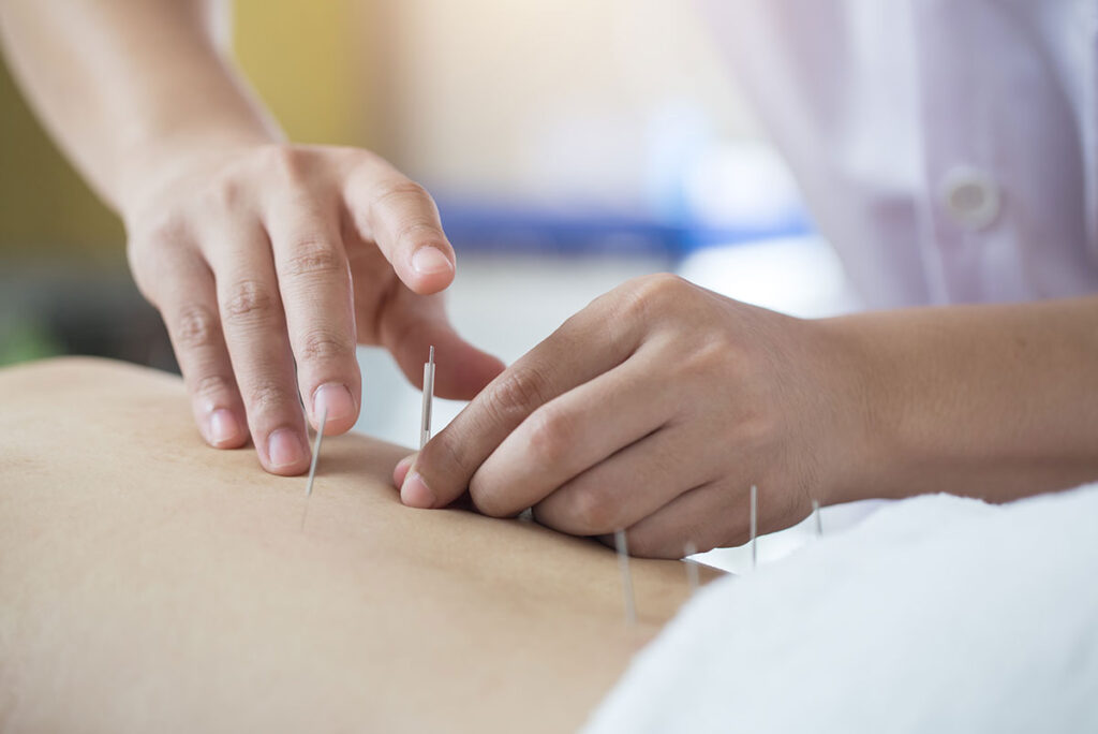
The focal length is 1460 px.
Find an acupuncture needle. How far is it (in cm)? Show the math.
Position in the image: (314, 461)
Edge pixels: (301, 529), (325, 406)
Span in pixels = √((325 - 301)² + (529 - 406)²) = 125 px
Physical span ≈ 3.4 cm
Depth = focal length · physical span / span in pixels = 1460 · 3.4 / 125 = 39.7 cm
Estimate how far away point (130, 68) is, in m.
0.564
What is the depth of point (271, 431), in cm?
42.0
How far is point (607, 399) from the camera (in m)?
0.382
